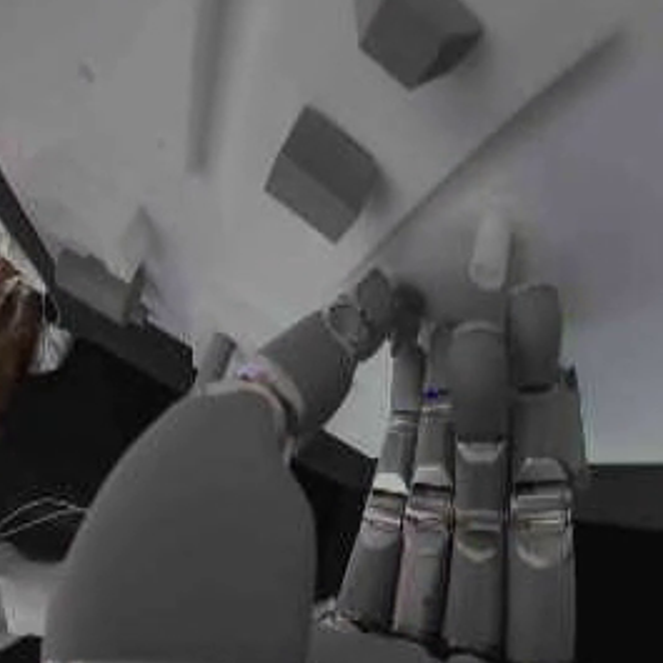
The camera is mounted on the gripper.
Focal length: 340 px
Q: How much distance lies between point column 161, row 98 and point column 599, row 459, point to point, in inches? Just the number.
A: 9.2
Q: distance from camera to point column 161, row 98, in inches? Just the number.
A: 3.5
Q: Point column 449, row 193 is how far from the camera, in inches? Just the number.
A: 3.5
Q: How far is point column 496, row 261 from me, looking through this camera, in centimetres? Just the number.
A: 8.1
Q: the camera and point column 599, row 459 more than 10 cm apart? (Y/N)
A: Y
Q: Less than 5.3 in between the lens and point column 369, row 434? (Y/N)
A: N
